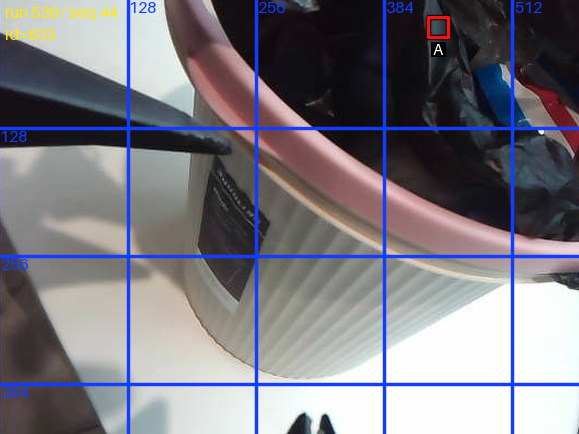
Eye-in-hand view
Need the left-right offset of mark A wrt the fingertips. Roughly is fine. 31 mm to the right.
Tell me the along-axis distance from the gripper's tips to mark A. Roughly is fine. Around 92 mm.
